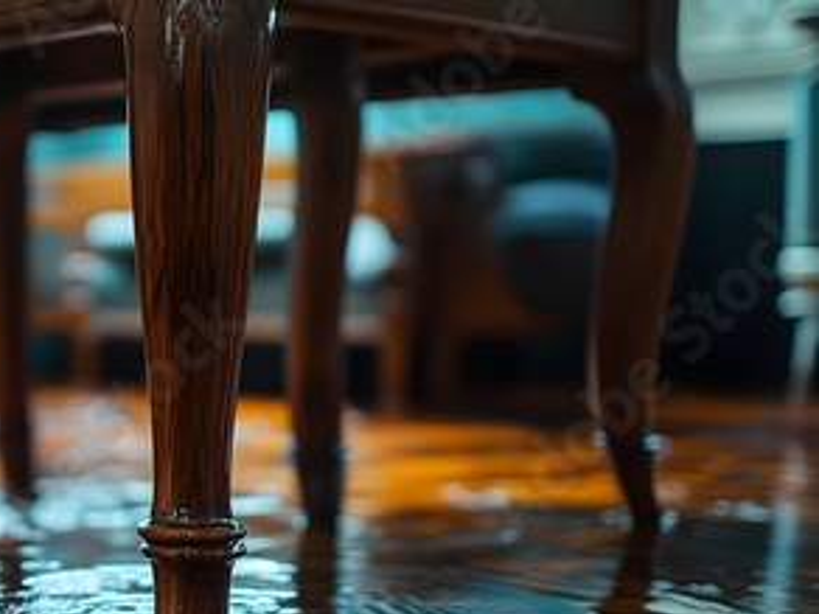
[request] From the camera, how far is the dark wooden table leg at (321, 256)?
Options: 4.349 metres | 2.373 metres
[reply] 2.373 metres
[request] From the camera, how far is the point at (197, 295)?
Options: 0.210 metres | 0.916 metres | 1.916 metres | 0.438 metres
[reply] 1.916 metres
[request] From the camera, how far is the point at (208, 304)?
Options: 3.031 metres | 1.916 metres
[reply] 1.916 metres
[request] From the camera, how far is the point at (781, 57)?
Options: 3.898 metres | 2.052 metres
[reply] 3.898 metres
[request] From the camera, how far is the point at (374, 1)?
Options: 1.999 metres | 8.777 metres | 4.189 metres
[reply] 1.999 metres
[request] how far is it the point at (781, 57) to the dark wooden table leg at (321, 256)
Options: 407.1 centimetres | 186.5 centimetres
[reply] 186.5 centimetres
